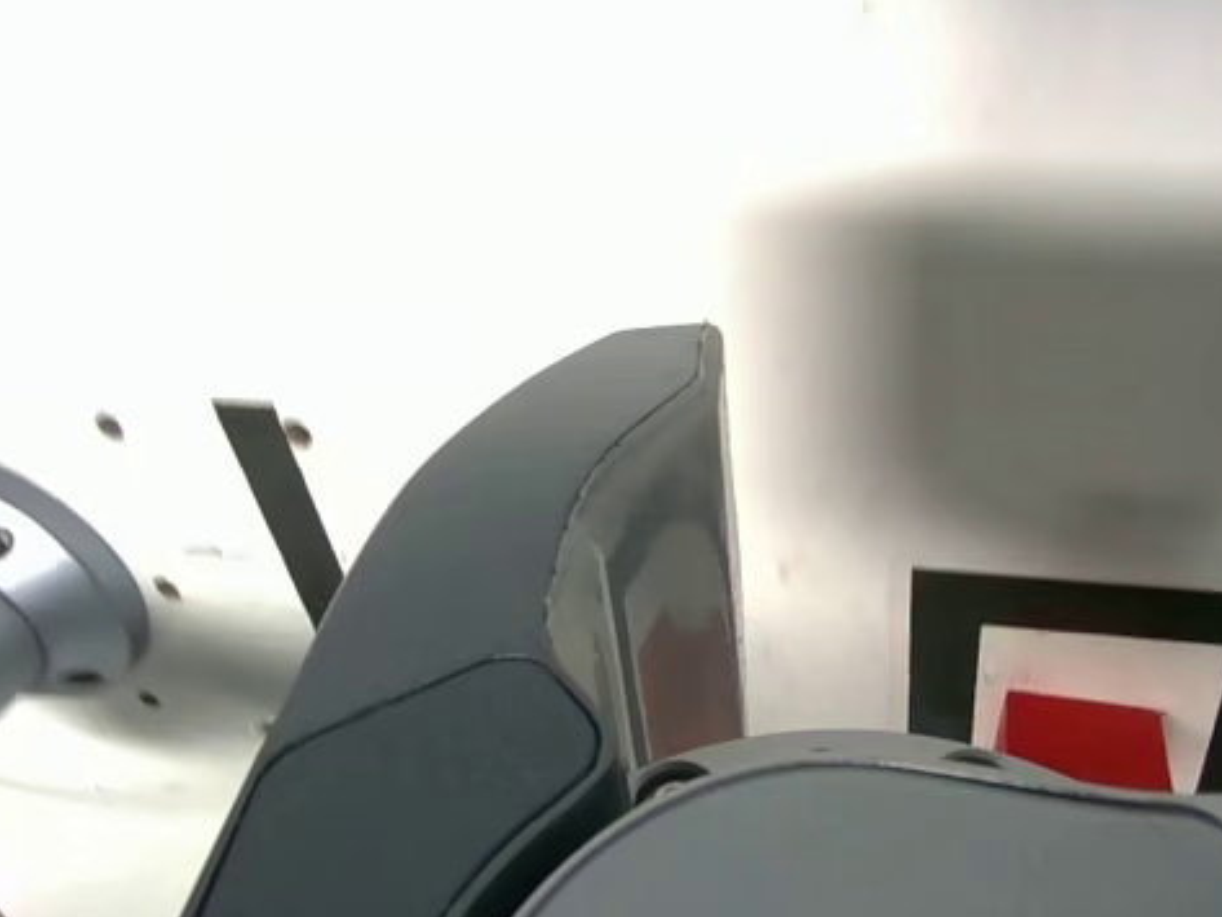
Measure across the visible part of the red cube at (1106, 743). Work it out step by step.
True size ≈ 4.2 cm
Edges: (998, 727), (1166, 753)
Size in pixels = √((1166 - 998)² + (753 - 727)²) = 170 px
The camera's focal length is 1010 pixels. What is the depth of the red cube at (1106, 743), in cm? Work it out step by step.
Depth = focal length · true size / size in pixels = 1010 · 4.2 / 170 = 25.0 cm
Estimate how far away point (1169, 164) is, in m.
0.187
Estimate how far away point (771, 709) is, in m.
0.297
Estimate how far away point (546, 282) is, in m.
0.233
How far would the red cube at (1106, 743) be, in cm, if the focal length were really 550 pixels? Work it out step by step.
Depth = focal length · true size / size in pixels = 550 · 4.2 / 170 = 13.6 cm
